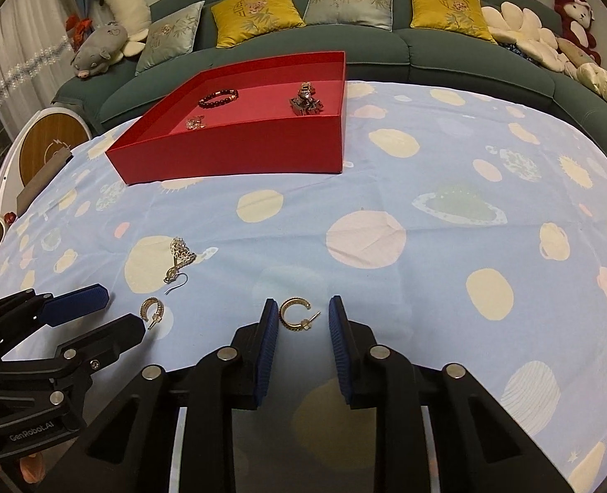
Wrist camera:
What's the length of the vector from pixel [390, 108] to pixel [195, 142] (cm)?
The straight-line distance between pixel [390, 108] and pixel [195, 142] is 21.5 cm.
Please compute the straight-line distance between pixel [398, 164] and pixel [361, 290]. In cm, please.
Taking depth into account, pixel [398, 164] and pixel [361, 290] are 11.5 cm apart.
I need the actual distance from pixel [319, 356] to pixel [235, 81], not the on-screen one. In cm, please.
Straight-line distance, pixel [319, 356] to pixel [235, 81]: 41.1 cm.
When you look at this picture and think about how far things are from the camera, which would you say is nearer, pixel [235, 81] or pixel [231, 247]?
Of pixel [231, 247] and pixel [235, 81], the one nearer the lens is pixel [231, 247].
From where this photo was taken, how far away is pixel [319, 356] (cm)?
Pixel [319, 356] sits 11.5 cm from the camera.
